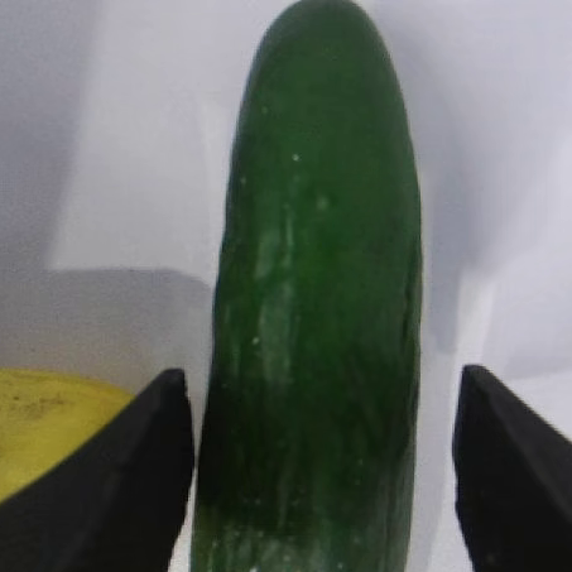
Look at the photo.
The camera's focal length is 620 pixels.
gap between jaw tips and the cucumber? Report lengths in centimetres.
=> 2.8
